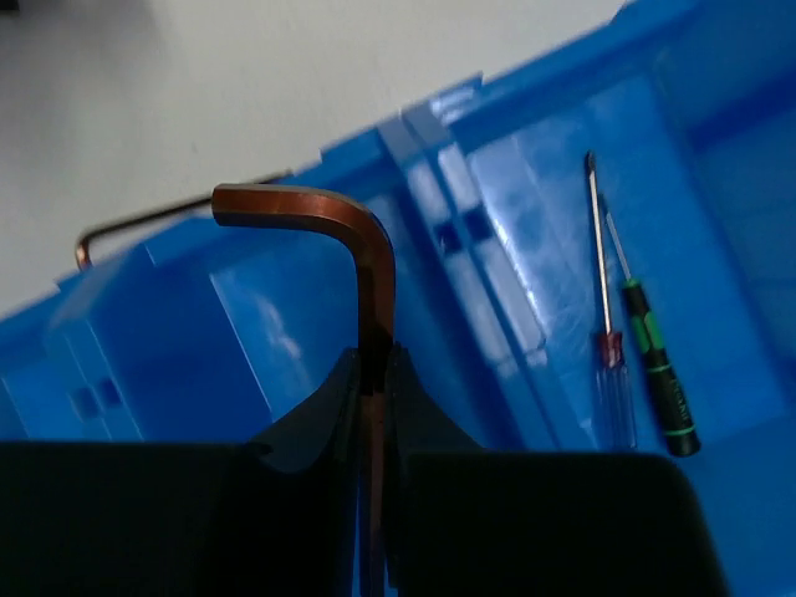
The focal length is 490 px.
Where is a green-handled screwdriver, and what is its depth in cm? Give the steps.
Location: (667, 394)
Endpoints: (603, 197), (686, 455)
Apparent span = √((686 - 603)² + (455 - 197)²) = 271 px
True span ≈ 14.5 cm
Distance from the camera = focal length × true span / apparent span = 490 × 14.5 / 271 = 26.2 cm
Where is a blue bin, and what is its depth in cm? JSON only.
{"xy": [194, 336], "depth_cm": 25.3}
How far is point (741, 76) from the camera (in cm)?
20.6
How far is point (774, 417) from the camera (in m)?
0.262
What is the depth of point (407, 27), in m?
0.274
